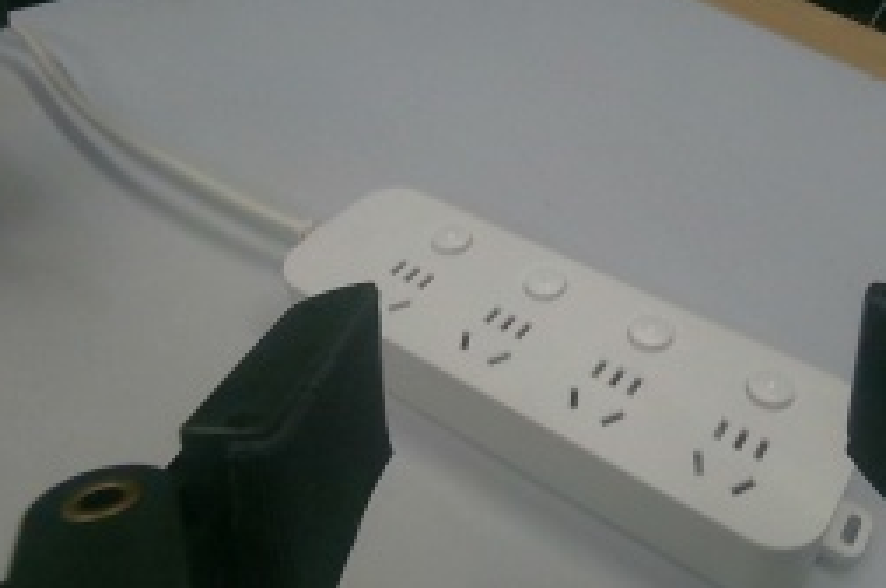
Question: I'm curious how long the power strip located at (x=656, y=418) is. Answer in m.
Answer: Estimated 0.214 m.

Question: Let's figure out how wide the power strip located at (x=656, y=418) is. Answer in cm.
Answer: It's about 7.3 cm across.

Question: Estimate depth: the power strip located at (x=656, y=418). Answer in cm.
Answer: About 22.8 cm from the camera.

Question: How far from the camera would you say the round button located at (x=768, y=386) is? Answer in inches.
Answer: The camera is 9.2 in from the round button located at (x=768, y=386).

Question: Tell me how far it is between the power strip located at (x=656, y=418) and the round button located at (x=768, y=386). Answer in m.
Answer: My estimate is 0.037 m.

